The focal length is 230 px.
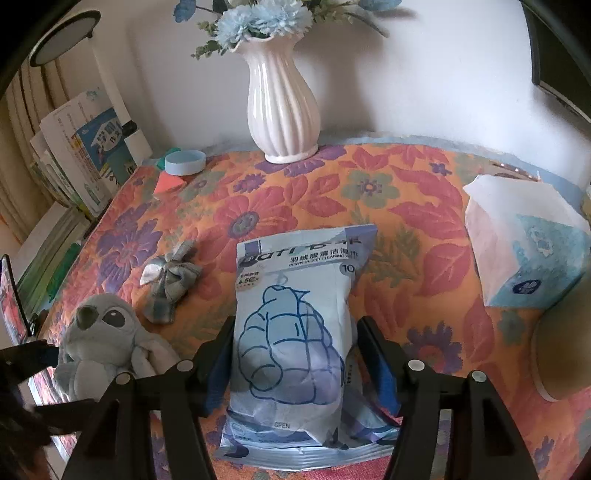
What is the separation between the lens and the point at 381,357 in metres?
0.078

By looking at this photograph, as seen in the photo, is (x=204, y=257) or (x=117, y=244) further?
(x=117, y=244)

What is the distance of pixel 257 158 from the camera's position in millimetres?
299

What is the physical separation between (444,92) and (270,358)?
403mm

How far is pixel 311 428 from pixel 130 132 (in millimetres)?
565

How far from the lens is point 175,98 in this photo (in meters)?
0.323

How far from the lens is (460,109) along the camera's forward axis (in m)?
0.229

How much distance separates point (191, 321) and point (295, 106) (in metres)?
0.239

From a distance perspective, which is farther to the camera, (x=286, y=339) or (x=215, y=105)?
(x=215, y=105)

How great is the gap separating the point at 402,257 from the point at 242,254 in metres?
0.110

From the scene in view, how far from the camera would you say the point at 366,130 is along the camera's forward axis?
0.319 meters

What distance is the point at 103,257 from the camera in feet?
0.771

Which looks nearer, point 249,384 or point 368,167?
point 249,384

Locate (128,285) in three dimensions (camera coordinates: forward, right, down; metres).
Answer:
(0.189, -0.178, 0.024)

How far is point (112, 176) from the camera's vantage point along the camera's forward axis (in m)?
0.371

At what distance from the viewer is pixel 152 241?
0.225 metres

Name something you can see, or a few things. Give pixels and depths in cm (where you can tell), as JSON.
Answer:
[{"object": "tissue pack", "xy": [525, 244]}, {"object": "blue-and-white wet wipes pack", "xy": [296, 332], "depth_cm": 8.3}, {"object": "white ribbed vase", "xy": [283, 107], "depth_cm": 21.0}, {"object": "small knotted grey-blue cloth", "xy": [170, 284], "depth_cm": 15.9}, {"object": "orange card", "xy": [168, 183], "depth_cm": 28.6}, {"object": "blue lid", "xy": [185, 161], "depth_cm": 28.4}]

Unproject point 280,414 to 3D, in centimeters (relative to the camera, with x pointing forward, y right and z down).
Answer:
(7.0, -0.6, 5.6)
